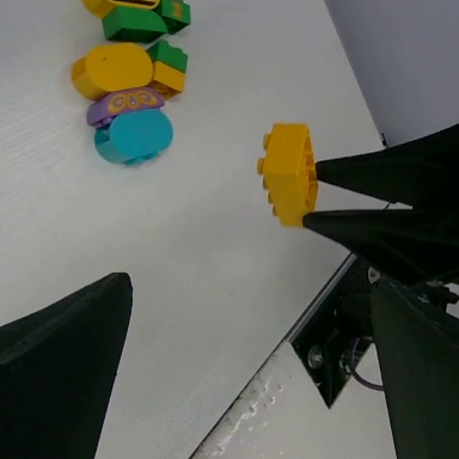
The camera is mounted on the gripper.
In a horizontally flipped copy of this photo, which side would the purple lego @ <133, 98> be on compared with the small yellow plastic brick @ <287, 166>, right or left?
right
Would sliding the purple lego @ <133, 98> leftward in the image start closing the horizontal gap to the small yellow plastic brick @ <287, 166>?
no
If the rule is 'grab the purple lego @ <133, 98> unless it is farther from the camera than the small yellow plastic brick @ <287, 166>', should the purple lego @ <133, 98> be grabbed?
no
